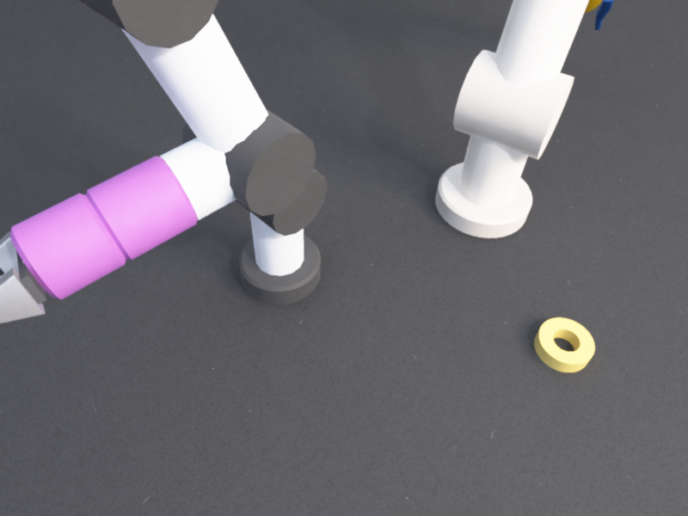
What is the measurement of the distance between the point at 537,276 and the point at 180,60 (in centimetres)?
54.8

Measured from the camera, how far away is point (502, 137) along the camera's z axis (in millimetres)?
685

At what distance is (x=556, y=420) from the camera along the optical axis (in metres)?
0.617

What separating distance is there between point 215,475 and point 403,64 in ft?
2.758

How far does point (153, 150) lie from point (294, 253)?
370 mm

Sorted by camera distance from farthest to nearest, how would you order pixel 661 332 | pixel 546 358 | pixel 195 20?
pixel 661 332, pixel 546 358, pixel 195 20

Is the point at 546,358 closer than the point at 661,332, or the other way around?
the point at 546,358

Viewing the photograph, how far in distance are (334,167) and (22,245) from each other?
545mm

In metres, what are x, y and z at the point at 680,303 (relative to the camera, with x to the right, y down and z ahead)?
(0.444, 0.060, 0.733)

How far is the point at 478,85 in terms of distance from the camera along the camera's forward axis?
667mm

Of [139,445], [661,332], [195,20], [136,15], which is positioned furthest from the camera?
[661,332]

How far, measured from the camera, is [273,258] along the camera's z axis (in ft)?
2.191

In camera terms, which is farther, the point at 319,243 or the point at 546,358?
the point at 319,243

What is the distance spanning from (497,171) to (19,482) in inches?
25.66

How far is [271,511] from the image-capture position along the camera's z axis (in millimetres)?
543

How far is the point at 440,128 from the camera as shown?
0.964m

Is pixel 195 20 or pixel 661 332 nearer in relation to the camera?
pixel 195 20

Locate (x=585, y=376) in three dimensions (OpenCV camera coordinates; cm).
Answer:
(28.5, 14.0, 65.6)

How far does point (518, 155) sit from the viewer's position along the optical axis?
71.8 centimetres

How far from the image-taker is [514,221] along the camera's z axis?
0.777 meters

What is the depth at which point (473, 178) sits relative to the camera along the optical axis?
2.506ft

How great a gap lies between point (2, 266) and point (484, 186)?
1.876 feet

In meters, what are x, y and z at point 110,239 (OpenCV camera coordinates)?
(-0.179, -0.014, 0.426)
